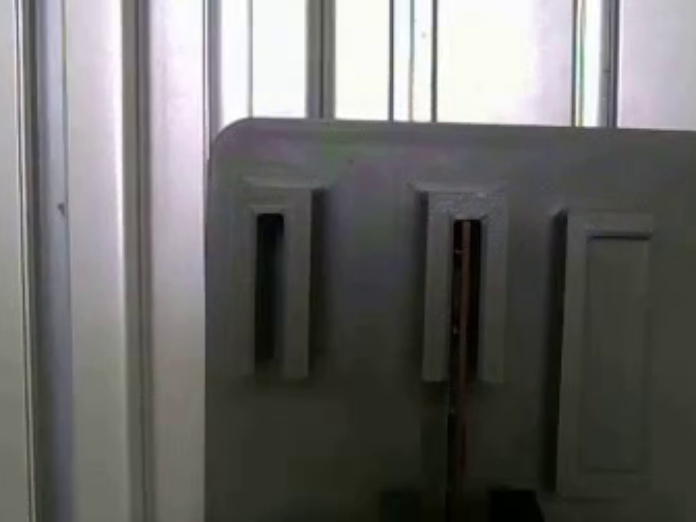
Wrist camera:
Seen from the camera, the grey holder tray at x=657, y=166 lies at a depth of 16.6 cm.
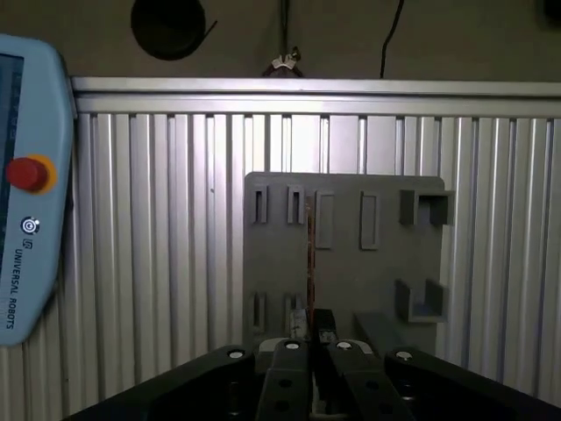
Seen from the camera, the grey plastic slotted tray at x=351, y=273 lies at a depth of 35.9 cm.
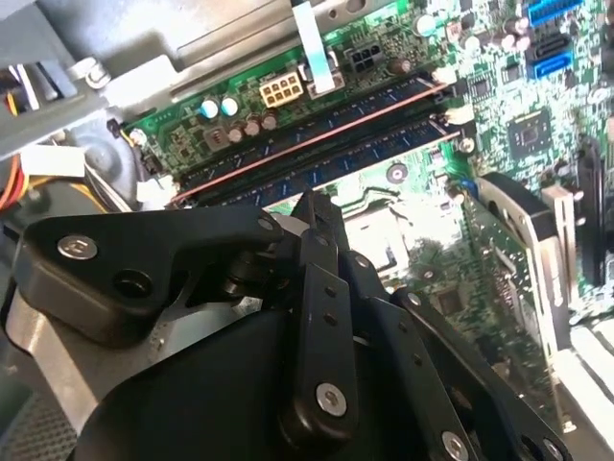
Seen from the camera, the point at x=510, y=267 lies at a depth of 18.1 cm.
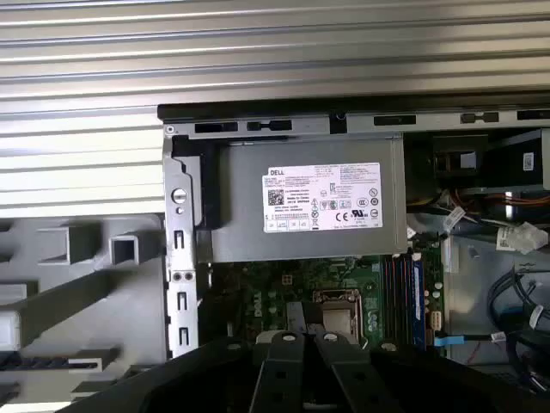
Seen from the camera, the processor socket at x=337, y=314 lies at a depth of 36.4 cm.
